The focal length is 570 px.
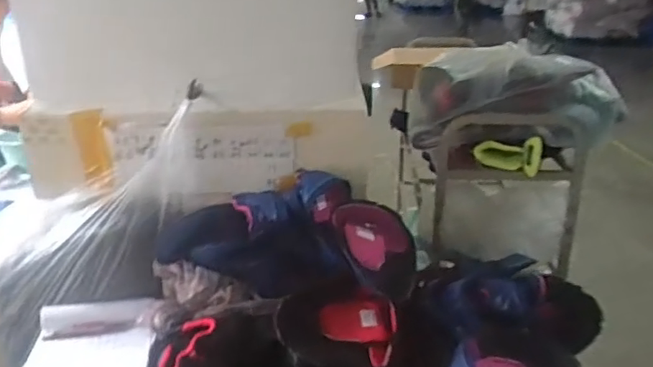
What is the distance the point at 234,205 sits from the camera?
1008 mm

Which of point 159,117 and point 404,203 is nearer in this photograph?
point 159,117

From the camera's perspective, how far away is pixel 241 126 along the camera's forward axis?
1090mm

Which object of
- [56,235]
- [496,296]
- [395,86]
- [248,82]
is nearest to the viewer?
[496,296]

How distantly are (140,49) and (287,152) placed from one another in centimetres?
35.8

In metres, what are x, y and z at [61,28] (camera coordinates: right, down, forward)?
(-0.492, -0.288, 1.061)

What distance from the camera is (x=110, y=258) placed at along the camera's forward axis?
1.064 meters

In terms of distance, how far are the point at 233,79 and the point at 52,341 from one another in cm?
59.7

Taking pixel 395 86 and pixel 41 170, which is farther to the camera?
pixel 395 86

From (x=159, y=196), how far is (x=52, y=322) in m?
0.293

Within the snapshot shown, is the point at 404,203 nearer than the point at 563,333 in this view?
No

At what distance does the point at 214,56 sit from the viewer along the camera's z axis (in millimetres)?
1177

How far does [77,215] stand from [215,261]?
28.6 cm

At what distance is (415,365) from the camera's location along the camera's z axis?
947mm

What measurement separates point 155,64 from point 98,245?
0.369 meters

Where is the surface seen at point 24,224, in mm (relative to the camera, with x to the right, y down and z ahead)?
(-603, 82, 1146)

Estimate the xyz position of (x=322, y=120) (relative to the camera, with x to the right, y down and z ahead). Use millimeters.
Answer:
(-9, -125, 1137)

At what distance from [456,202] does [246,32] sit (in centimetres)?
57.6

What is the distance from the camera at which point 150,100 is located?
1.125m

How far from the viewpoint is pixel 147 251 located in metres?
1.076

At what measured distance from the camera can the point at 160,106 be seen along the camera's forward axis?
44.10 inches

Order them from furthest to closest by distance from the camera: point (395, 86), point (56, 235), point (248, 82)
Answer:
point (395, 86), point (248, 82), point (56, 235)

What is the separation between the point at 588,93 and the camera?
1.303m
